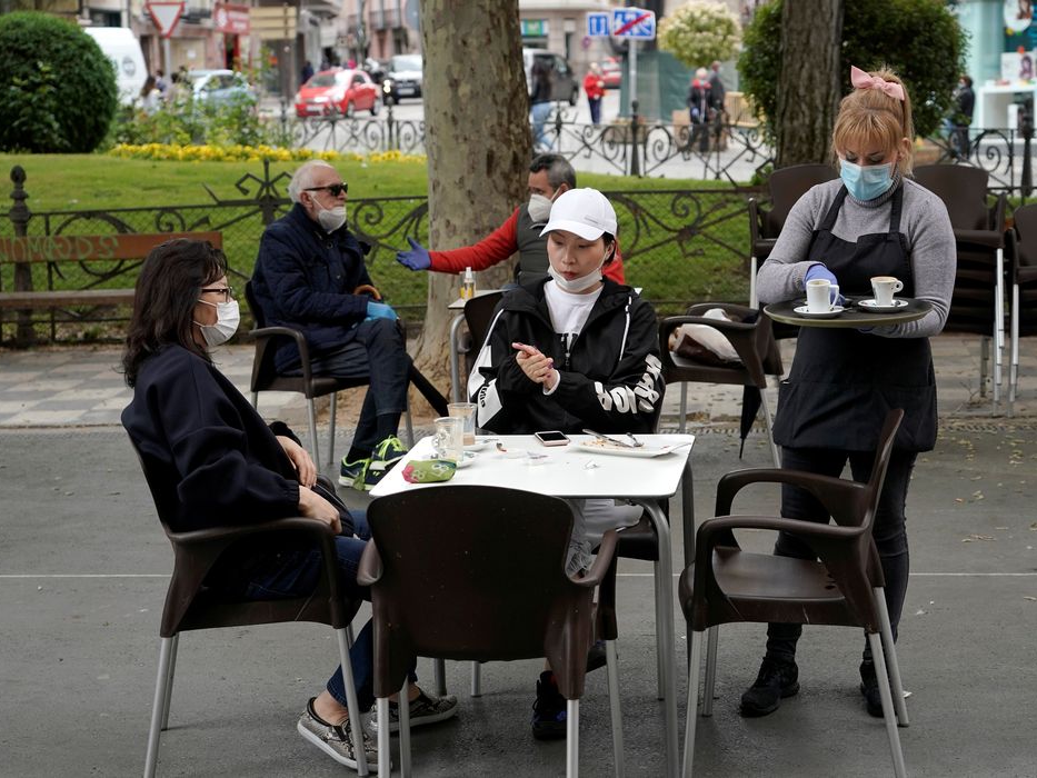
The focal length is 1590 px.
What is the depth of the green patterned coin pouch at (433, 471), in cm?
430.1
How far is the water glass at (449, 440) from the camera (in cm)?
448.8
